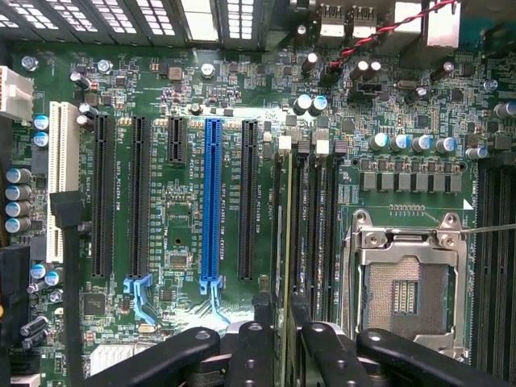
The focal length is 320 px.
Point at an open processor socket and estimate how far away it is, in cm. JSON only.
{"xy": [403, 291], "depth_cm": 18.9}
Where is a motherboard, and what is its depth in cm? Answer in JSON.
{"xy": [186, 210], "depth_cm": 18.4}
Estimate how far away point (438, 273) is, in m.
0.19
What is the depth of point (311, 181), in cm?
18.4
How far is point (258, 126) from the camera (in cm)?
18.6
